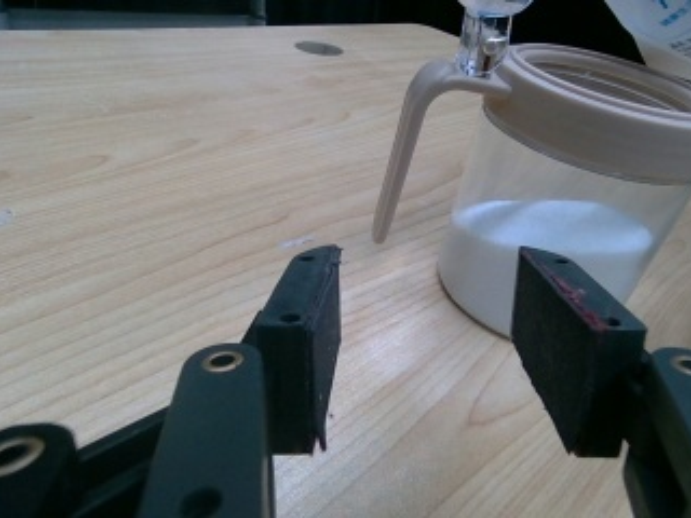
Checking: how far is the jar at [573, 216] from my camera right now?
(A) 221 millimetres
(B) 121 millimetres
(A)
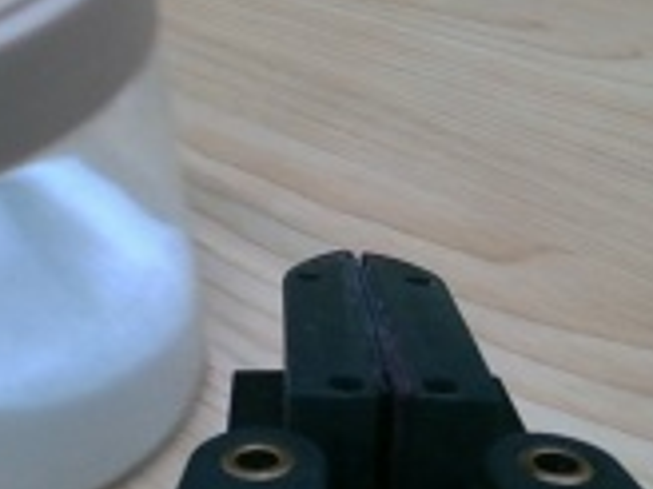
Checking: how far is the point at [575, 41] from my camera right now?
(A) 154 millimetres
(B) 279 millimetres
(B)
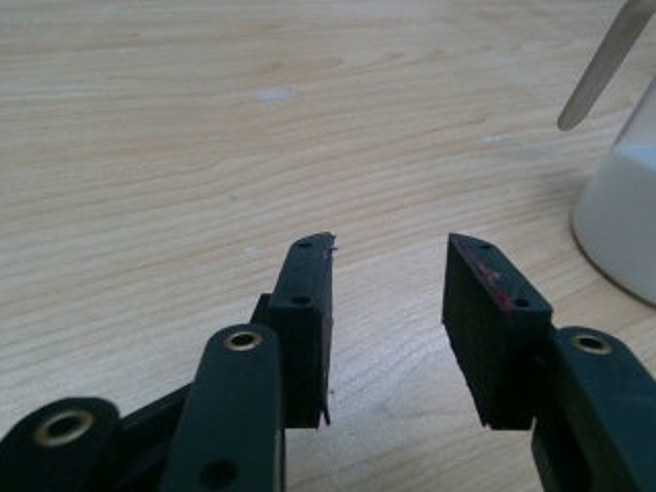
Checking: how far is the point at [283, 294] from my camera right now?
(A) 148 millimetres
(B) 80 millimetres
(B)
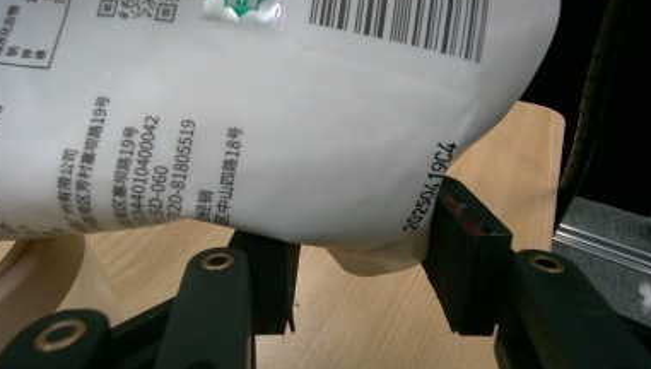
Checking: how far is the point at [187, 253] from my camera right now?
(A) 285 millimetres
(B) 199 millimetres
(A)
